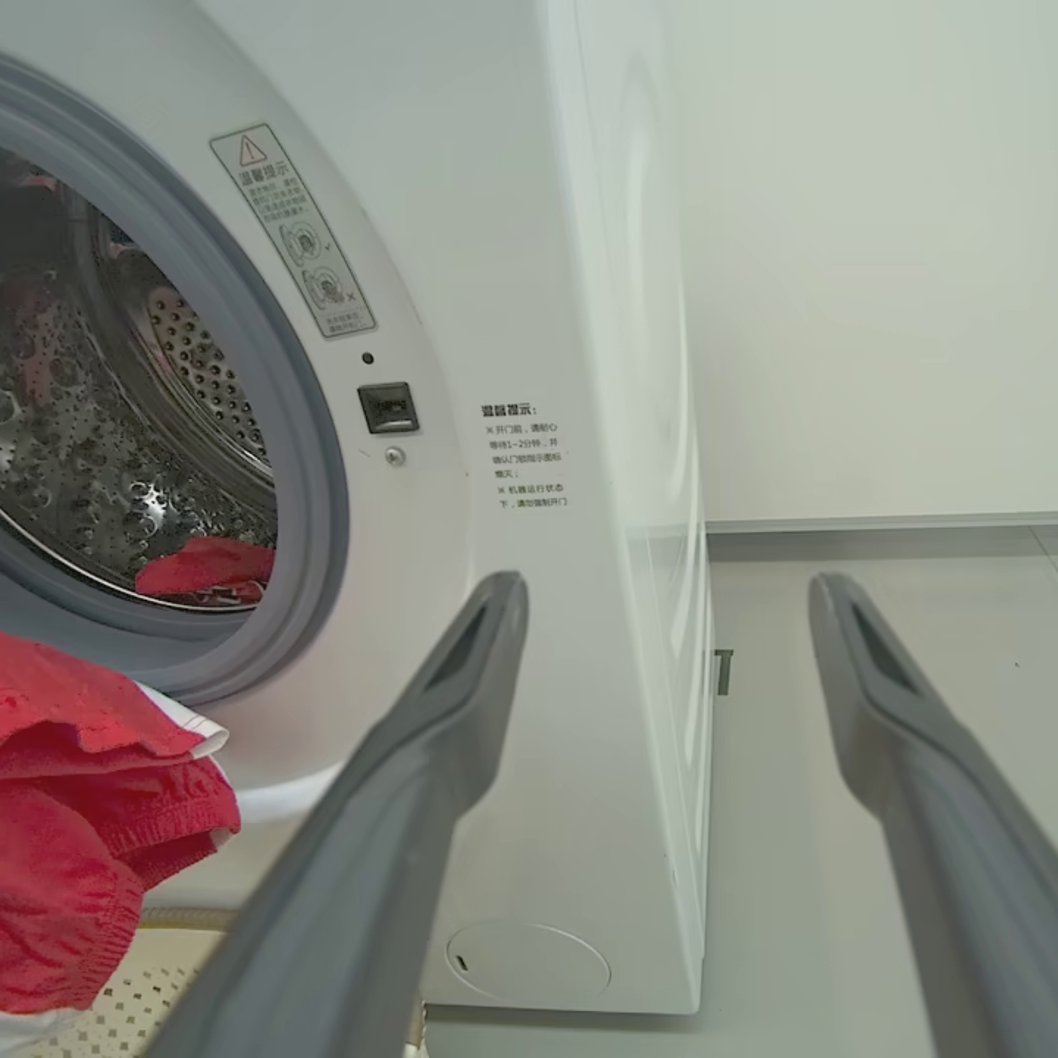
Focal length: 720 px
Check whether the printed notice located at <519, 435> measures more than 1 centimeter from side to side. True or false?
True

How long is the printed notice located at <519, 435> in actual size, in centimeters? Tell me briefly.
End to end, the printed notice located at <519, 435> spans about 4.2 centimeters.

Report the depth value at the washing machine. Report lengths in centimeters. Tell me briefly.
From where the picture was taken, the washing machine is about 26.5 centimeters away.

Along the viewing direction, how far away is the printed notice located at <519, 435>, in centimeters? Tell me briefly.
The printed notice located at <519, 435> has a depth from the camera of 27.0 centimeters.

